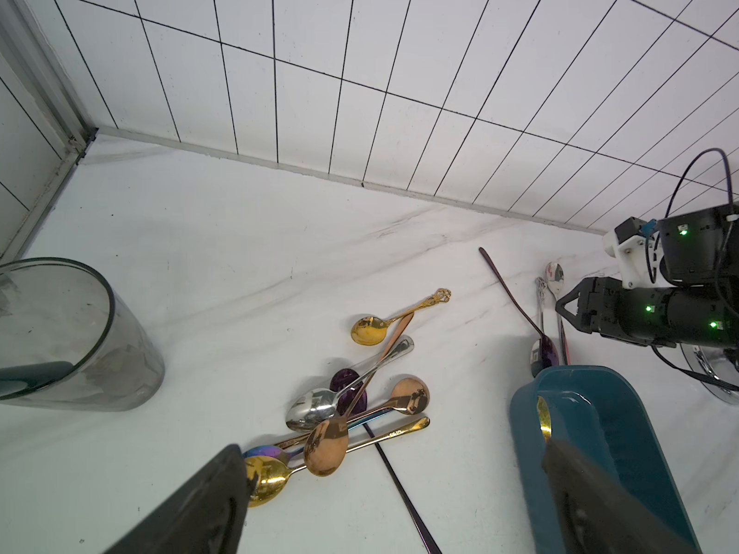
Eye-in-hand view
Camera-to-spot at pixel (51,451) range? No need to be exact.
27 cm.

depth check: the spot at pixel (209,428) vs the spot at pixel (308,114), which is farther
The spot at pixel (308,114).

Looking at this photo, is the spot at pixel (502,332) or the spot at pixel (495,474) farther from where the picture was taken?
The spot at pixel (502,332).

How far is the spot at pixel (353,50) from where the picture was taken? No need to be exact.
34 cm.

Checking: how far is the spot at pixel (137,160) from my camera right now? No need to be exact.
41 cm.

